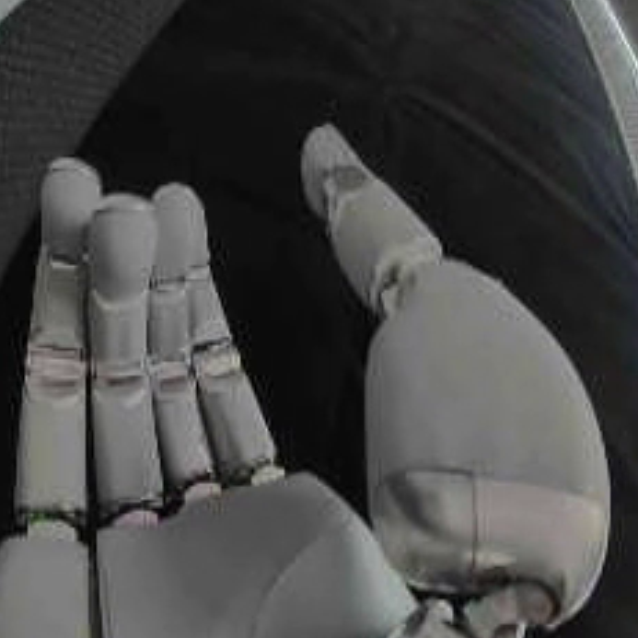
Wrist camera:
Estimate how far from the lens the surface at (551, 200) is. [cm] ~114 cm.
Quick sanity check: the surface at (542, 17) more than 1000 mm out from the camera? Yes.
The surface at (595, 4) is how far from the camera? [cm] ~188 cm.
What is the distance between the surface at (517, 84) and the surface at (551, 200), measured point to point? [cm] ~48 cm.
